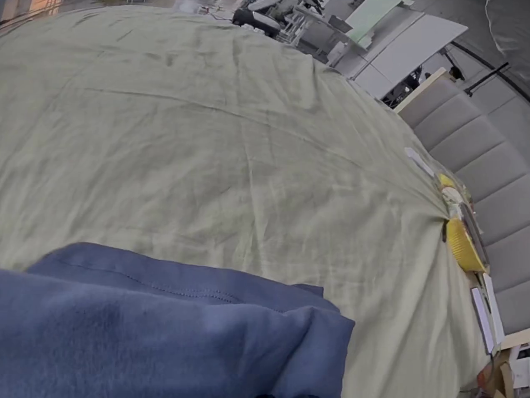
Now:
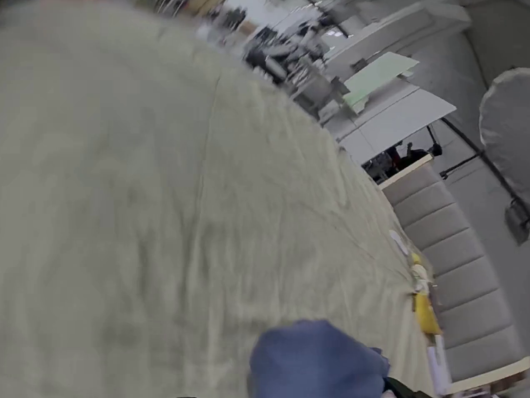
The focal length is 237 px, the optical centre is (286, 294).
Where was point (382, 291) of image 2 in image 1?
[372, 206]
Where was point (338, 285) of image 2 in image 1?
[234, 189]
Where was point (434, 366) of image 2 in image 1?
[483, 314]
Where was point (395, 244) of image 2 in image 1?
[414, 163]
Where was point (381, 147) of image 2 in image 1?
[397, 78]
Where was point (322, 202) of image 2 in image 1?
[248, 101]
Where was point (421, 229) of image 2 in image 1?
[448, 148]
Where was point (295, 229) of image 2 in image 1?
[154, 132]
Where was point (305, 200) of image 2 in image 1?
[204, 100]
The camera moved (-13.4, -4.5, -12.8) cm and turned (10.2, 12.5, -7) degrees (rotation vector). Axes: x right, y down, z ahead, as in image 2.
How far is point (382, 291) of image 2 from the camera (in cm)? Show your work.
Match in image 1: (372, 206)
Lens distortion: too large to triangulate
Depth ≈ 44.8 cm
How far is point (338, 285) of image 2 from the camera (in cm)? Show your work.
Match in image 1: (234, 189)
Lens distortion: too large to triangulate
Depth ≈ 29.7 cm
